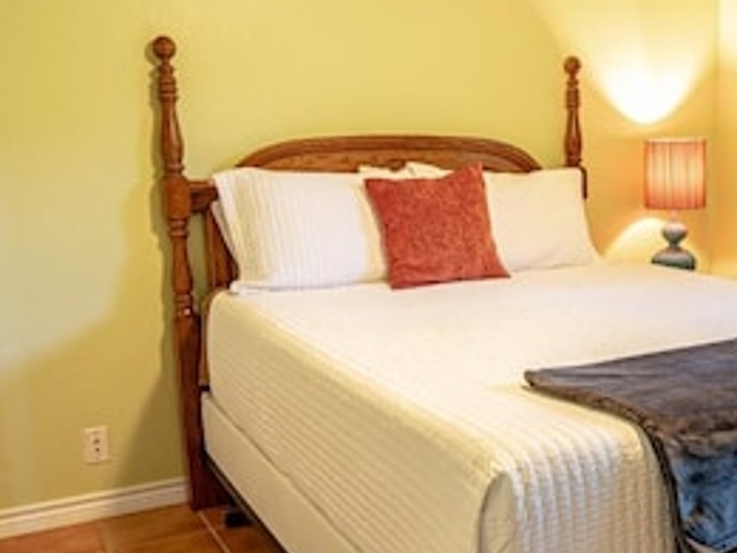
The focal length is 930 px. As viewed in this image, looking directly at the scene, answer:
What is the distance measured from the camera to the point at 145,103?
322 cm

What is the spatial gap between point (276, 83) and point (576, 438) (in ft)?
7.19

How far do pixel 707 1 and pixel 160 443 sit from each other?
9.67 ft

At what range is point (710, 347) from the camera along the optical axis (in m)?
2.05

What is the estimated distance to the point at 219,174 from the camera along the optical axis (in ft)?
10.6

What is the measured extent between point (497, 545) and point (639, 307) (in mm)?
1387

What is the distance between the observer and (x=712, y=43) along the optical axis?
13.4ft

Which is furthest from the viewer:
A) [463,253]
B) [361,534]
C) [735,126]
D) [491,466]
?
[735,126]

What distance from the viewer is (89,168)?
318cm

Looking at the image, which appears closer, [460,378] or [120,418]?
[460,378]

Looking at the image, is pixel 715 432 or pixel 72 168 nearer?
pixel 715 432

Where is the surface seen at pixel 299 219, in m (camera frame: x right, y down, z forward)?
(-0.21, -0.18, 3.11)

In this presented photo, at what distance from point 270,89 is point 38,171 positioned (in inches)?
30.7

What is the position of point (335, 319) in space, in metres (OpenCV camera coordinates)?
(-0.08, 0.12, 2.60)

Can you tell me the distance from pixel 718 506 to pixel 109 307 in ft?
7.47

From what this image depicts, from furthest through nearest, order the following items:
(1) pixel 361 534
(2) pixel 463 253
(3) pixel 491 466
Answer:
(2) pixel 463 253 > (1) pixel 361 534 > (3) pixel 491 466

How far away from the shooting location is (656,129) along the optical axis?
160 inches

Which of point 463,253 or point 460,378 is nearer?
point 460,378

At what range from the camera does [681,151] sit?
3764 millimetres

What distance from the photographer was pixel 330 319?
2.61 metres

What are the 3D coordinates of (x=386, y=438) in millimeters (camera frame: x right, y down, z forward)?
(40, 304, 1765)

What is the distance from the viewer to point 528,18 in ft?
12.2

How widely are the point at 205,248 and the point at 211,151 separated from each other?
0.33m
